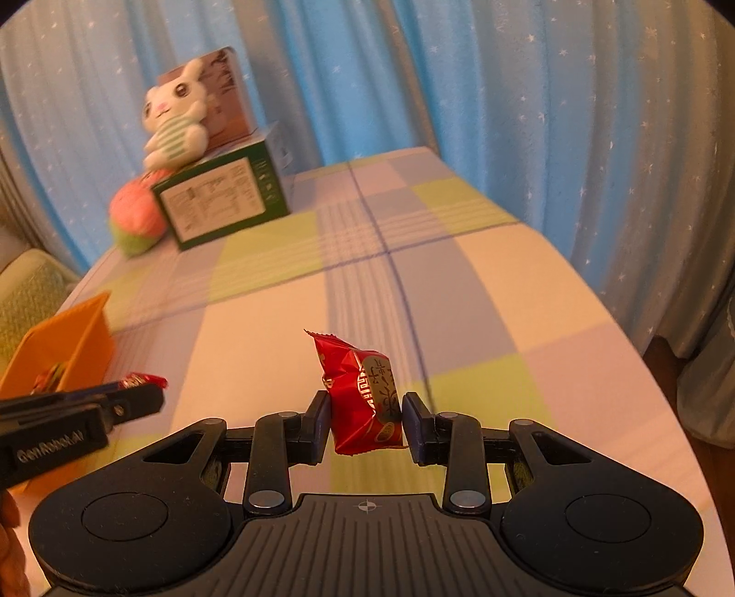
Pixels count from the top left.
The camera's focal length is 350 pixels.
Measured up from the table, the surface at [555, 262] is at 0.0 in.
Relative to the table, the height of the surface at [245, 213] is 1.0 in.
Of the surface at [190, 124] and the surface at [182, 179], the surface at [190, 124] is higher.
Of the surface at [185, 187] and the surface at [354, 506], the surface at [354, 506] is higher.
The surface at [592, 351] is 0.0 in above the table.
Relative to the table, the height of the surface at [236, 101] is 7.7 in.
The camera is 8.2 in above the table.
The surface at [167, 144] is 7.0 in above the table.
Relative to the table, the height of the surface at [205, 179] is 4.0 in.
